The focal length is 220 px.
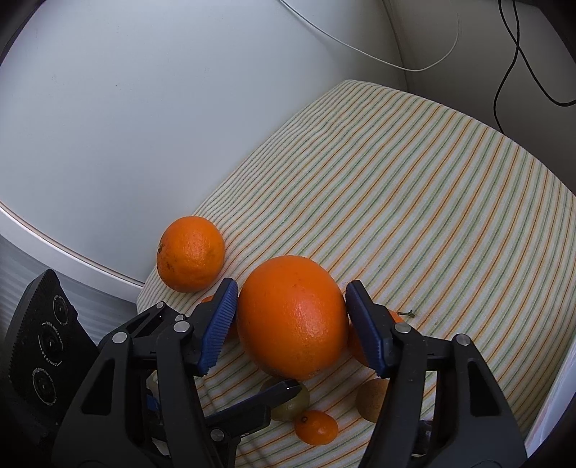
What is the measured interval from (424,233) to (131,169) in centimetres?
27.6

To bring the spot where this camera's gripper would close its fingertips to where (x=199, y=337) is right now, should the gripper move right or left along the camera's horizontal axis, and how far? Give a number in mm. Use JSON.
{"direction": "left", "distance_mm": 35}

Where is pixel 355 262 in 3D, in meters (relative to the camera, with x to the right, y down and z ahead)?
(0.043, 0.023, 0.138)

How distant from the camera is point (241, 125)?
23.7cm

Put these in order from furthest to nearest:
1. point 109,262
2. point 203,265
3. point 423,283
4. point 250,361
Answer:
point 109,262
point 203,265
point 250,361
point 423,283

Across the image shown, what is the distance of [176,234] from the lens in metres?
0.169

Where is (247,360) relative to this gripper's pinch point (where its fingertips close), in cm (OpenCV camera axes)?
(-3.2, 6.0, 0.8)

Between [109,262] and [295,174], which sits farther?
[109,262]

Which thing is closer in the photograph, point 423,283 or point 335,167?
point 423,283

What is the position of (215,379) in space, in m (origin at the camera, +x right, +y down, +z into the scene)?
(-0.058, 0.120, 0.138)

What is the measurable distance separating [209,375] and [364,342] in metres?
0.135

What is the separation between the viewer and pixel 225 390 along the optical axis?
5.12 inches

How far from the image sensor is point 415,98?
173 millimetres

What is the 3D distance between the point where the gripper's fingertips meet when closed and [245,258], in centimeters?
6.5

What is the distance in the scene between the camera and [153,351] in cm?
6.2

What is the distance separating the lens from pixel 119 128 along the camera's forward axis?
15.8 cm

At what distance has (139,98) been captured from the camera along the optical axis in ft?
0.507

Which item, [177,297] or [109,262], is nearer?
[177,297]

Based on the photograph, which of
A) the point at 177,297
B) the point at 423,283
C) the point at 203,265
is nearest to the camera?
the point at 423,283

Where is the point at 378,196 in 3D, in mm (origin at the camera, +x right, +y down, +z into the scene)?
(65, -22, 150)

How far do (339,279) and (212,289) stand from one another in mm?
112

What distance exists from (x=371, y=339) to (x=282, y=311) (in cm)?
4.1

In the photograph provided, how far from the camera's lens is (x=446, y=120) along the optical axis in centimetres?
14.6

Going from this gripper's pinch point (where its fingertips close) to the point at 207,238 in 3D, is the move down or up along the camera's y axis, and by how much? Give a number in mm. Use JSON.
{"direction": "up", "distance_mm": 26}

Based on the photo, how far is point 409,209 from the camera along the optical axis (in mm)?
135

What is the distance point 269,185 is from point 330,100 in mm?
135

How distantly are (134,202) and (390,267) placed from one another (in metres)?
0.264
